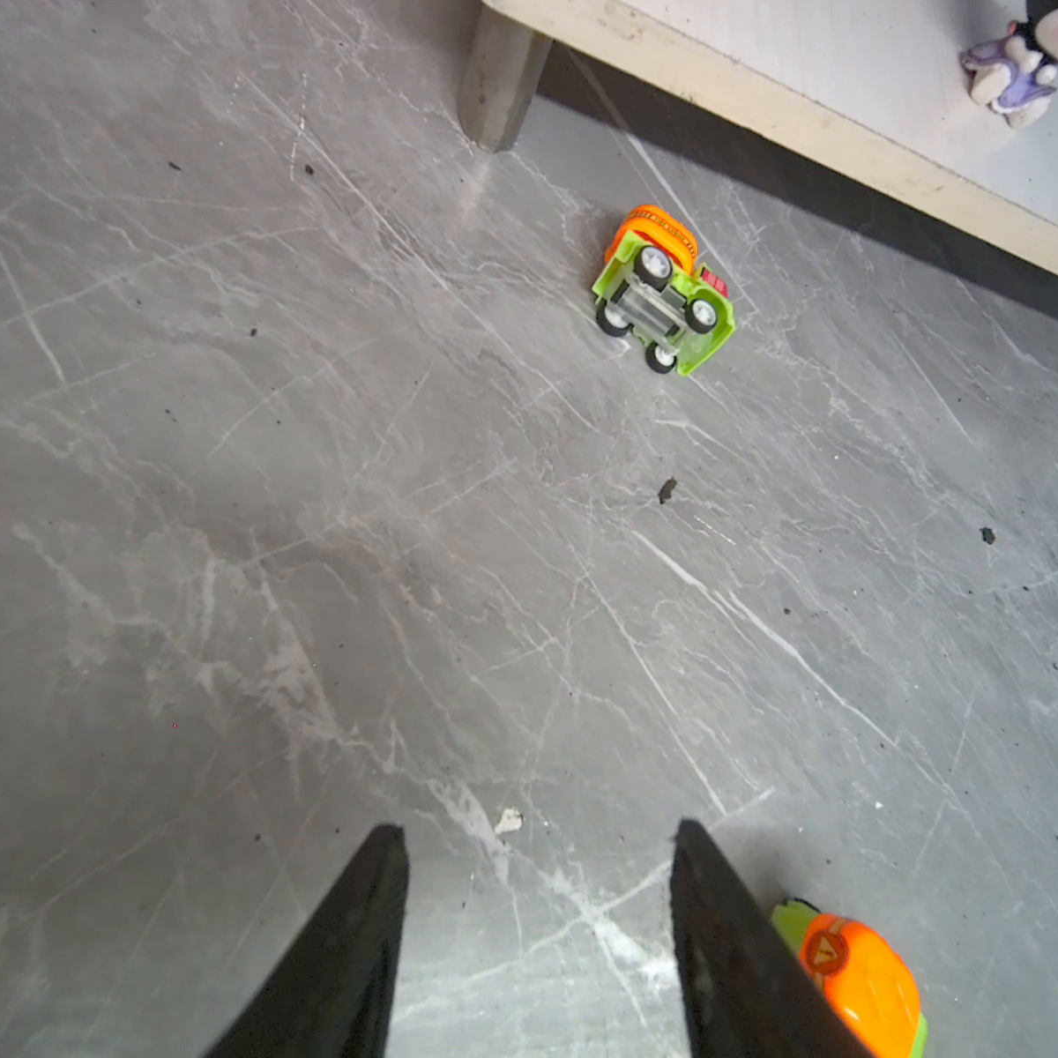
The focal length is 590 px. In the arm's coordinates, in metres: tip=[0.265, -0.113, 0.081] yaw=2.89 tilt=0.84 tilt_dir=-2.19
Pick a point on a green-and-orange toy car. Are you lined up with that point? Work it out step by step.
Green-and-orange toy car: pixel (662, 299)
Going straight down, the gripper lands at: (433, 804)
Error right in the image ≈ 0.065 m
Error up in the image ≈ 0.146 m
Image right, in the arm's axes = (cos(yaw), sin(yaw)) = (cos(2.89), sin(2.89)) = (-0.969, 0.249)
Image up, in the arm's axes = (-sin(yaw), cos(yaw)) = (-0.249, -0.969)
Move = error right * image right + error up * image up = 0.065 * (-0.969, 0.249) + 0.146 * (-0.249, -0.969) = (-0.099, -0.125) m
Target = tip + move = (0.265, -0.113) + (-0.099, -0.125) = (0.166, -0.238) m
Distance to move = sqrt((-0.099)^2 + (-0.125)^2) = 0.159 m
Lined up (within 0.02 m)? 0.159 >= 0.02, so no
